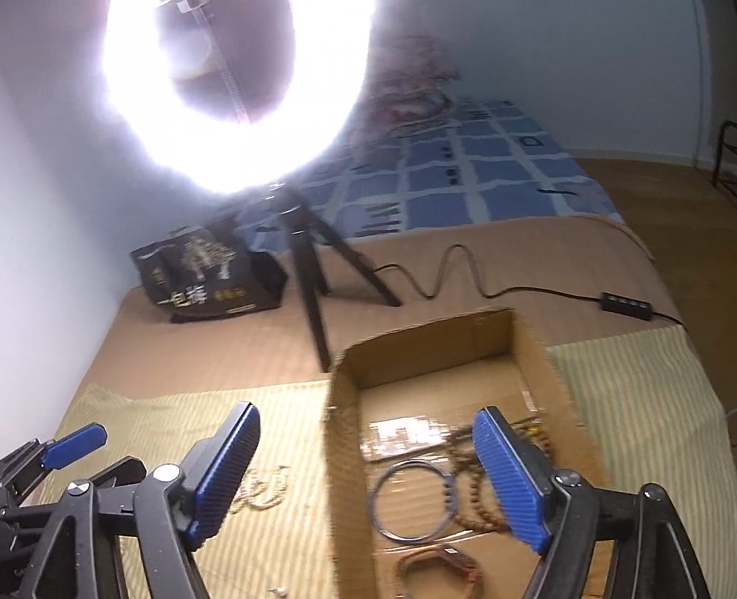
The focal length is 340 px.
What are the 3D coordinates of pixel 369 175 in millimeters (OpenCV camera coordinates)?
(2, -300, 778)

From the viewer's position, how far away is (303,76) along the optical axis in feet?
0.60

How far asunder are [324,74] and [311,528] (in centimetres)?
33.8

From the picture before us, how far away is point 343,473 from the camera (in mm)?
227

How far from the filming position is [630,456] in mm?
191

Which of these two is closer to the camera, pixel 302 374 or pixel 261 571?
pixel 261 571

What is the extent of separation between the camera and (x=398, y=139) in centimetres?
93.8

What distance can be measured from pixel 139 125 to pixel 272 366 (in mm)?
313

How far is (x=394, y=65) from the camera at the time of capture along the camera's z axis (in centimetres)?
77.8

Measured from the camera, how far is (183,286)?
461 millimetres

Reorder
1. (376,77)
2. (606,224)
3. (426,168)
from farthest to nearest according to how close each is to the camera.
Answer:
(376,77)
(426,168)
(606,224)

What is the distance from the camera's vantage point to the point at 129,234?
64.3 centimetres

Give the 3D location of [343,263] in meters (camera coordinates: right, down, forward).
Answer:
(-0.038, -0.054, 0.503)

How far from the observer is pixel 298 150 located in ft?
0.79

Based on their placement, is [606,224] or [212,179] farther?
[606,224]

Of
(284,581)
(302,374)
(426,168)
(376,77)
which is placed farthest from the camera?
(376,77)

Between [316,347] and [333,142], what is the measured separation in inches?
33.16

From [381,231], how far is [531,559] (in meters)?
0.51

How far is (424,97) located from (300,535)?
1.04m

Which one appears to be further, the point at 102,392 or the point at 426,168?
the point at 426,168

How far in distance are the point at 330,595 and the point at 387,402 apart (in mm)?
184

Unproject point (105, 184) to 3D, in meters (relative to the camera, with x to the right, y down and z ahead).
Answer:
(-0.598, -0.273, 0.562)

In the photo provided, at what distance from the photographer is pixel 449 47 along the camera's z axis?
3.526 ft
